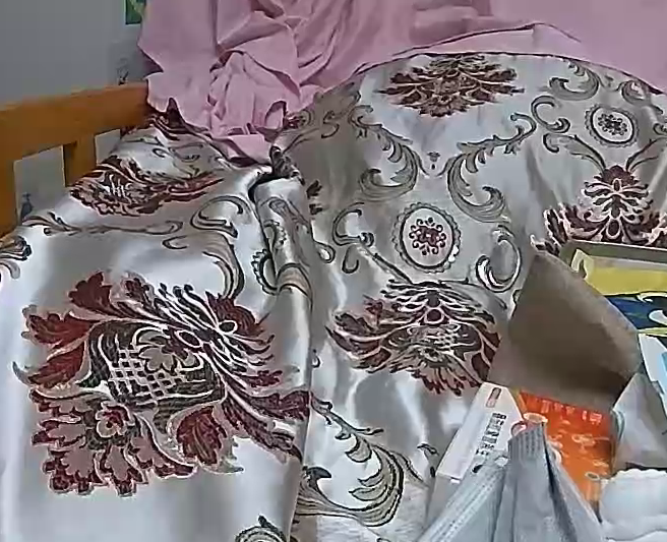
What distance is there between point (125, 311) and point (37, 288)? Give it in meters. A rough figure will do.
0.06 meters
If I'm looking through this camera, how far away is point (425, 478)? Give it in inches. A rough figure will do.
Around 15 inches.
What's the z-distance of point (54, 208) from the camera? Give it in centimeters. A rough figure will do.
Around 52 centimeters.
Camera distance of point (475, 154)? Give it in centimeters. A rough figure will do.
That's 80 centimeters.
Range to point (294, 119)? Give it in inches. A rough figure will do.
Depth: 38 inches.
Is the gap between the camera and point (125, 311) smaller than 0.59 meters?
Yes
